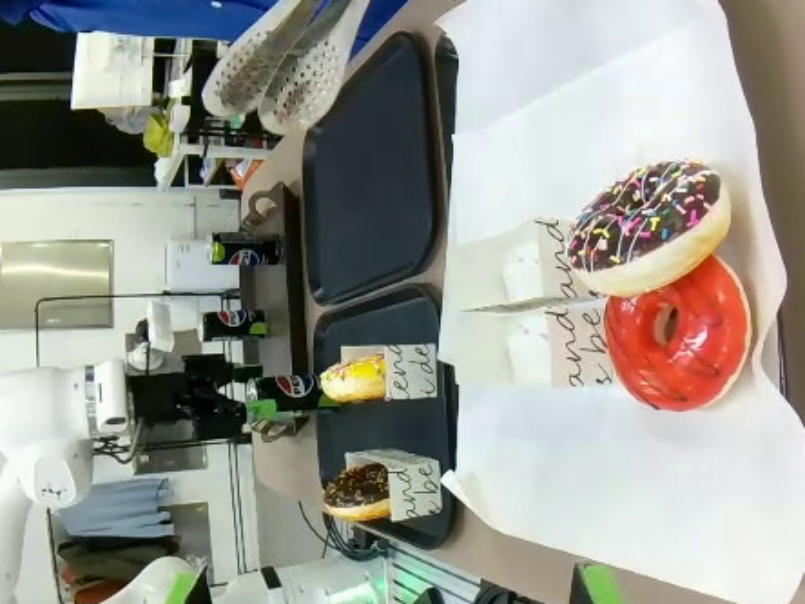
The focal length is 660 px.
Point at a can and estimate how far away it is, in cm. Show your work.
Pixel: (238, 321)
Opposite edges: (201, 327), (265, 321)
Span in the image = sqrt((265 - 201)^2 + (327 - 321)^2) = 64 px
Real span: about 11.3 cm
Distance from the camera = focal length * real span / span in the image = 660 * 11.3 / 64 = 116.5 cm
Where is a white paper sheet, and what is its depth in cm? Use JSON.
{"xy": [610, 48], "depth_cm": 37.3}
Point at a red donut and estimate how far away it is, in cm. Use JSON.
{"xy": [677, 338], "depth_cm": 32.1}
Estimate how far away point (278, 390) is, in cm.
79.5
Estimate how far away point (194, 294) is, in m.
4.54
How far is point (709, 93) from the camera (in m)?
0.31
